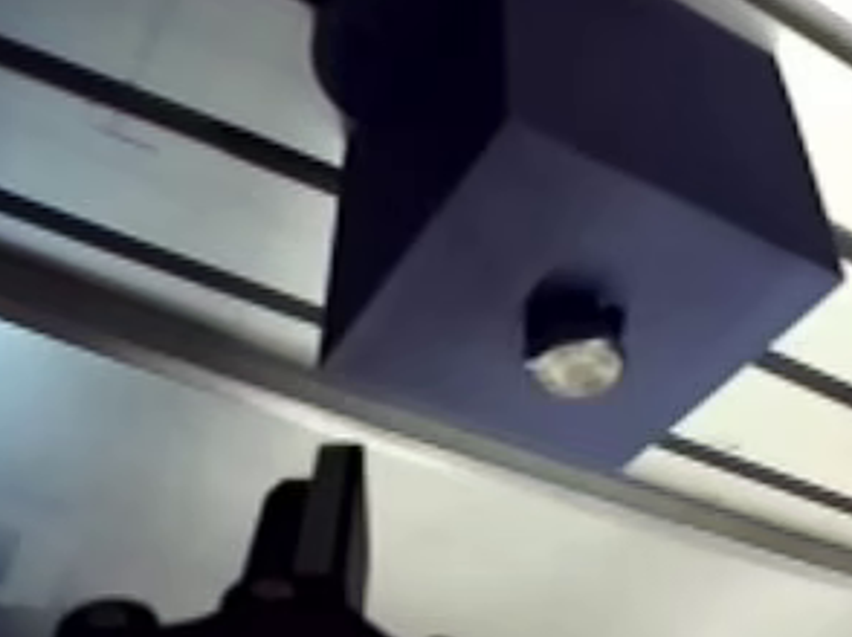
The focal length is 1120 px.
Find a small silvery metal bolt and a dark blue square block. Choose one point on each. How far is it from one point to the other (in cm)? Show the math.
Small silvery metal bolt: pixel (575, 354), depth ≈ 20.5 cm
Dark blue square block: pixel (554, 215), depth ≈ 18.8 cm
Difference in the image plane ≈ 2.4 cm
Depth difference = 20.5 - 18.8 = 1.7 cm
Total distance = √(difference in the image plane² + depth difference²) = √(2.4² + 1.7²) = 2.9 cm
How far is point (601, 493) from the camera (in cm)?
37.4
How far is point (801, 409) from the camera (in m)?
0.348
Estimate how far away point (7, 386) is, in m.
0.325
